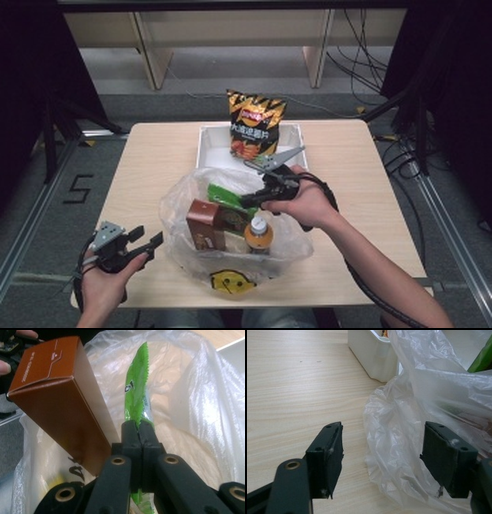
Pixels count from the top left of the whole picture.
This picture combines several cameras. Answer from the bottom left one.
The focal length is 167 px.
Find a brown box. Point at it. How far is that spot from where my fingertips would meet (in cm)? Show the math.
Where the fingertips would meet: pixel (133, 435), depth ≈ 11.2 cm
Brown box: pixel (57, 399), depth ≈ 11.7 cm
Forward = object depth - fingertip depth = 11.7 - 11.2 = 0.5 cm
Right of the fingertips ≈ -5.3 cm
Down from the fingertips ≈ -2.5 cm
Total distance = √(forward² + right² + down²) = √(0.5² + (-5.3)² + (-2.5)²) = 5.9 cm
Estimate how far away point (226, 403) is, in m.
0.138
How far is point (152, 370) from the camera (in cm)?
20.7
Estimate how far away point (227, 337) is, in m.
0.383
